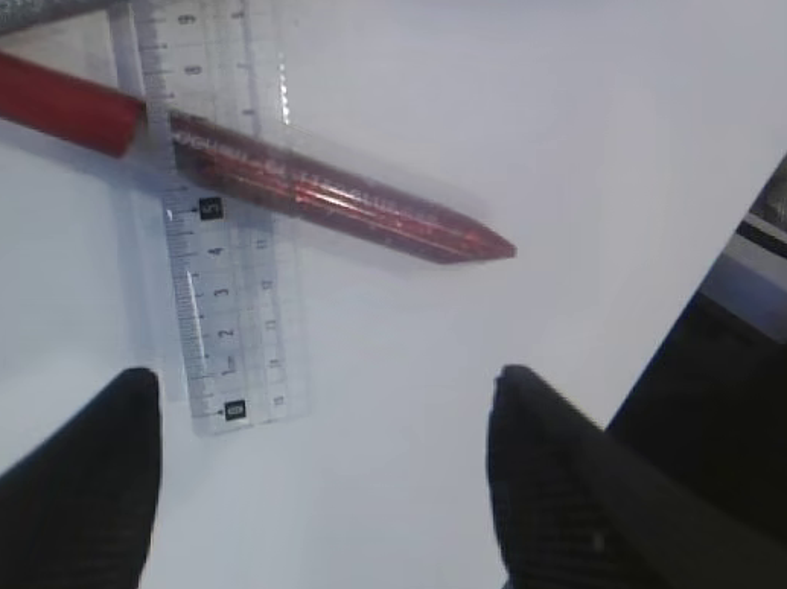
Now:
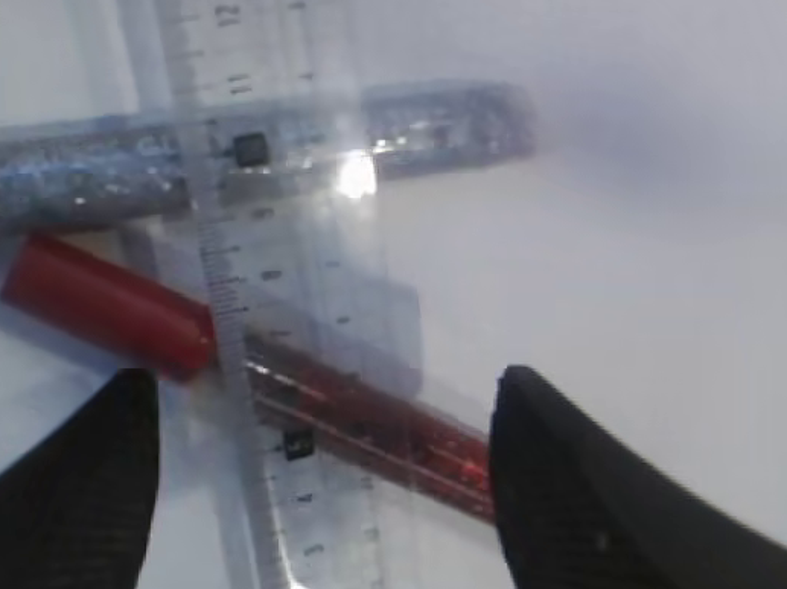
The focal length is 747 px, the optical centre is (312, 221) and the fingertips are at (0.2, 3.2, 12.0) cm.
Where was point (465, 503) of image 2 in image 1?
[353, 226]
